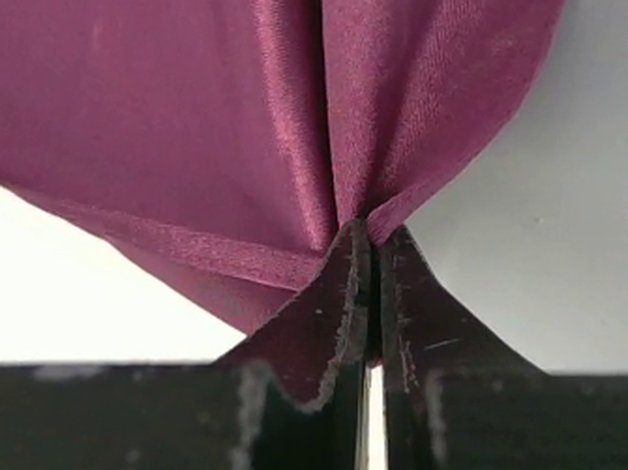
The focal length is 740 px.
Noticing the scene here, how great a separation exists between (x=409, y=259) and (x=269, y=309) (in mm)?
68

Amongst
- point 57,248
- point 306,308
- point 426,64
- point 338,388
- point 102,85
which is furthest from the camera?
point 57,248

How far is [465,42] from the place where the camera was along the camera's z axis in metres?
0.137

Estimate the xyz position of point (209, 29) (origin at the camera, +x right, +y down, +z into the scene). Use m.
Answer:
(-0.025, -0.049, 0.172)

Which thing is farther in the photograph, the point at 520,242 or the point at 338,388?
the point at 520,242

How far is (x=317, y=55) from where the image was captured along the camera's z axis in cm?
15.1

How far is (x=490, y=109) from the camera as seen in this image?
14.2cm

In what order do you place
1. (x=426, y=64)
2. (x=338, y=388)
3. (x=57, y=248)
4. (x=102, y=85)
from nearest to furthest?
1. (x=338, y=388)
2. (x=426, y=64)
3. (x=102, y=85)
4. (x=57, y=248)

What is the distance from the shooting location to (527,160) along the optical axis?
150 millimetres

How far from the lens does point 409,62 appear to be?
0.139 meters

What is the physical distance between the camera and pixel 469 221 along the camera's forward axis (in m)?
0.163

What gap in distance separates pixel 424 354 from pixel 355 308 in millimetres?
19

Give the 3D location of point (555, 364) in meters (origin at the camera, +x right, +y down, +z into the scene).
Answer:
(0.055, 0.029, 0.165)

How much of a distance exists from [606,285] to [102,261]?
0.505ft

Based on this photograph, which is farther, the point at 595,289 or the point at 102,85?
the point at 102,85

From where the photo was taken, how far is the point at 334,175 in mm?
153

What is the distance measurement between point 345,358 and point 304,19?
8.7 centimetres

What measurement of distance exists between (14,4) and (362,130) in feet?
0.420

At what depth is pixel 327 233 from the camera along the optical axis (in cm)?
16.0

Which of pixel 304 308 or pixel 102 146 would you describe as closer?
pixel 304 308

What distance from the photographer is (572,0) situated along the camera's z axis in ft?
0.437

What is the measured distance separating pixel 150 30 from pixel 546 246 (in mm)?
111

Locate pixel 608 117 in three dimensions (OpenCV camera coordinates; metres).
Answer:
(0.058, -0.023, 0.138)
